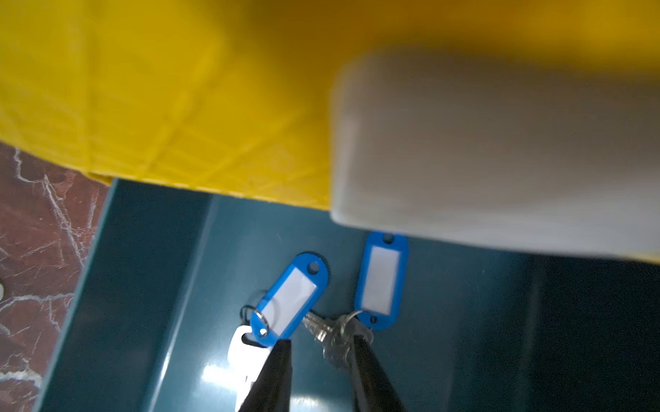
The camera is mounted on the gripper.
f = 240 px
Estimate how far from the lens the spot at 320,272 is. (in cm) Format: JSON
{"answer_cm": 12.8}
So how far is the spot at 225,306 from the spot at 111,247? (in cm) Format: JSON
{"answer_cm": 5.9}
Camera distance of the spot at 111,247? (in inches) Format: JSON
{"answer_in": 3.4}
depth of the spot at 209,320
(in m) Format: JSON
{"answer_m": 0.125}
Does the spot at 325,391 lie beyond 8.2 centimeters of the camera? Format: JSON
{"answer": true}
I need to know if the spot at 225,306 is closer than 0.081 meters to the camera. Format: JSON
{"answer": false}
